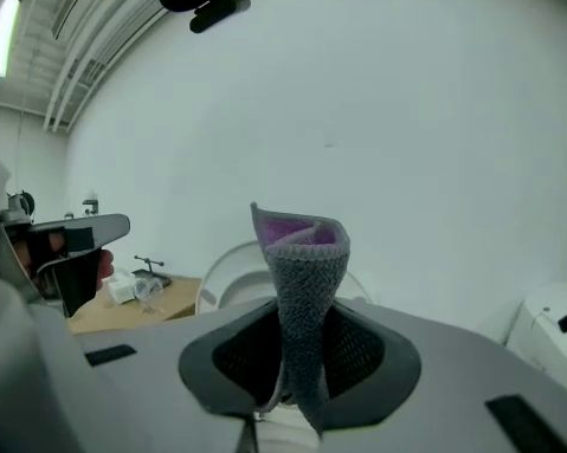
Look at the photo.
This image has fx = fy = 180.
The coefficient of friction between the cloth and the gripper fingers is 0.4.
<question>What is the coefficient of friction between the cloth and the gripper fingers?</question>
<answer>The coefficient of friction between the cloth and the gripper fingers is 0.4.</answer>
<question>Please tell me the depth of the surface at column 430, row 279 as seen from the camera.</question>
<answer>38.4 cm</answer>
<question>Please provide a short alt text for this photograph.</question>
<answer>A dark gripper holds a folded cloth upright in a room with a large plain wall.</answer>
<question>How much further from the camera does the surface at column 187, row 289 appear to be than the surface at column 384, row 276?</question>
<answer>13.5 cm</answer>
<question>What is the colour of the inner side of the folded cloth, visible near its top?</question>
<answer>Purple</answer>
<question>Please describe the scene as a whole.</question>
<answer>In the foreground, two dark gripper fingers hold a folded, textured cloth above a smooth grey surface. Behind it are a rounded white object and a tall, pale wall, with a light brown surface holding small items to the left. Part of a hand beside a dark and grey device is visible at the left edge, and pipes run along the ceiling above.</answer>
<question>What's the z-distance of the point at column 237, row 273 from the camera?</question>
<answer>32.1 cm</answer>
